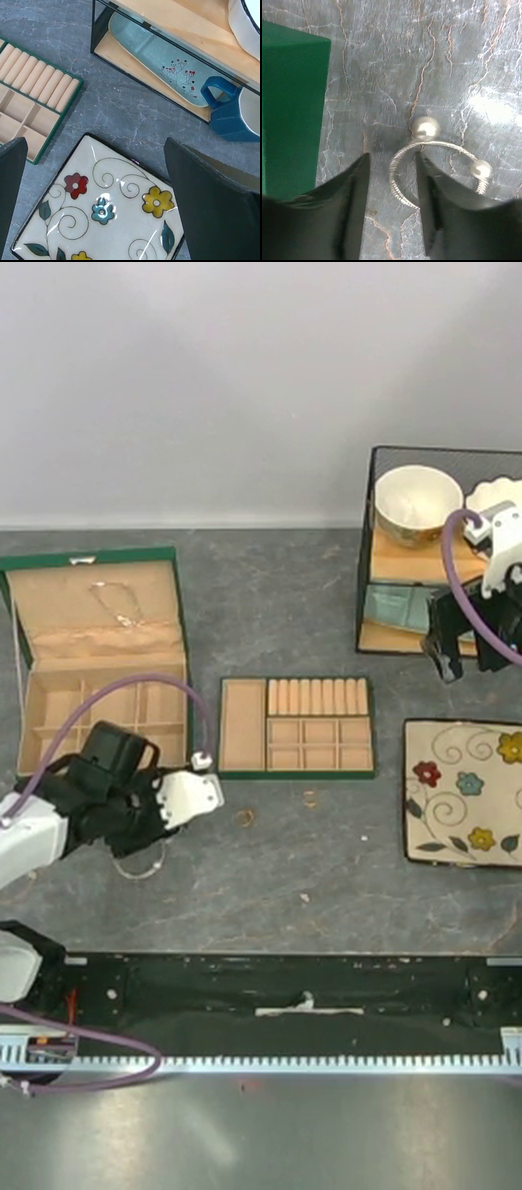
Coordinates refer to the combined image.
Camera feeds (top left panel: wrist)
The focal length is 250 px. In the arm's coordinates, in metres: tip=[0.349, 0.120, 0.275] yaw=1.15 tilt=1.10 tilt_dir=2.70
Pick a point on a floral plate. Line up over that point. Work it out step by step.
Floral plate: at (115, 231)
Spot straight below the gripper: (91, 159)
Error right in the image ~ 0.036 m
Error up in the image ~ -0.109 m
Image right, in the arm's axes = (cos(yaw), sin(yaw)) = (cos(1.15), sin(1.15)) = (0.408, 0.913)
Image up, in the arm's axes = (-sin(yaw), cos(yaw)) = (-0.913, 0.408)
Move = error right * image right + error up * image up = 0.036 * (0.408, 0.913) + (-0.109) * (-0.913, 0.408) = (0.114, -0.012) m
New position = tip + move = (0.349, 0.120) + (0.114, -0.012) = (0.463, 0.108) m
Length of the move = sqrt(0.114**2 + (-0.012)**2) = 0.115 m
Lined up before moving (within 0.02 m)? 0.115 >= 0.02, so no
